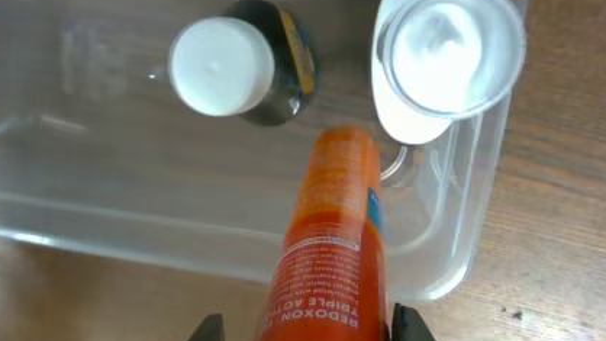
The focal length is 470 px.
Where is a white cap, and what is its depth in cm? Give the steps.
Position in the image: (222, 63)
Edges: (170, 66), (274, 66)
Apparent size = 274 - 170 = 104 px
Physical size ≈ 3.2 cm
Distance from the camera = focal length * physical size / apparent size = 470 * 3.2 / 104 = 14.5 cm
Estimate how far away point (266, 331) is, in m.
0.086
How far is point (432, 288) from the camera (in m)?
0.168
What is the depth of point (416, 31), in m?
0.111
